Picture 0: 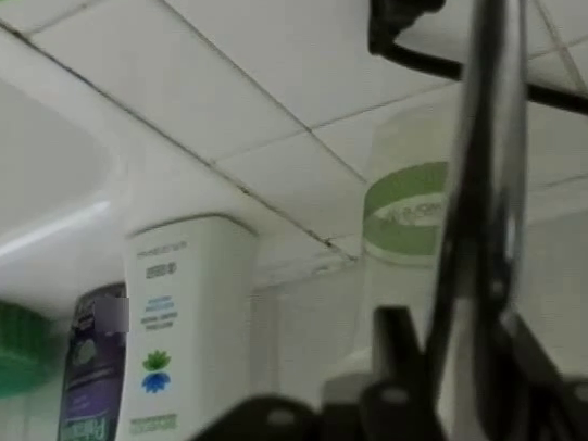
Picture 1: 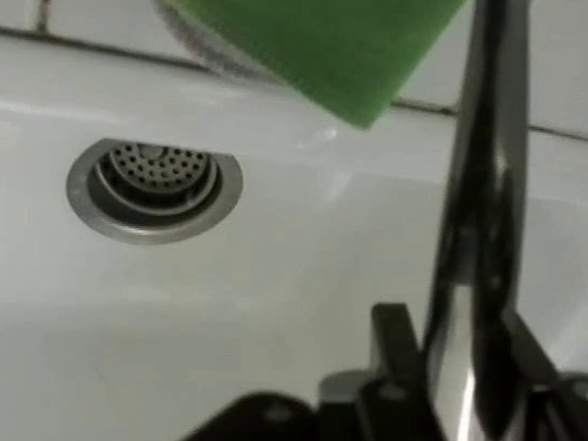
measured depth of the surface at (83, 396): 55 cm
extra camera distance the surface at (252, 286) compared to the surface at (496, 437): 45 cm
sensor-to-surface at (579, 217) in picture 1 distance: 32 cm
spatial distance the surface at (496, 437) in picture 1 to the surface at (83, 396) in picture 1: 45 cm
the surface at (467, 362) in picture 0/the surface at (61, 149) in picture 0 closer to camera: The surface at (467, 362) in picture 0
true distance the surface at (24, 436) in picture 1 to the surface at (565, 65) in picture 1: 43 cm
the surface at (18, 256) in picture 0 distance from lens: 48 cm
